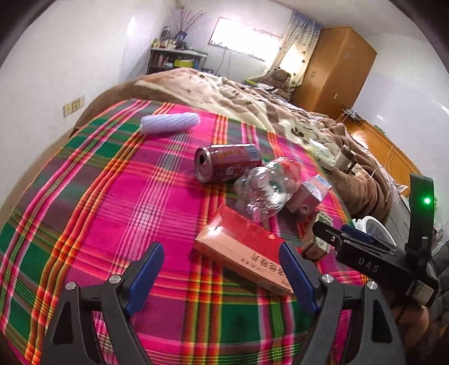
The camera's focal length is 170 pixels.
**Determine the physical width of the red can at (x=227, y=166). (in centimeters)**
Close to 4.8 cm.

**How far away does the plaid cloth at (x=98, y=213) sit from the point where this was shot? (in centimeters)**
Somewhere near 14.7 cm.

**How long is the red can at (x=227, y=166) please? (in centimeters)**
9.5 cm, roughly.

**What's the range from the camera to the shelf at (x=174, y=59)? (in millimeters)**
The shelf at (x=174, y=59) sits about 1708 mm away.

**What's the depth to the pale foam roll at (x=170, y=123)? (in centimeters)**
Depth: 26.9 cm.

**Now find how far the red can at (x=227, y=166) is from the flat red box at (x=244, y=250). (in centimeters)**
It's about 10.5 cm.

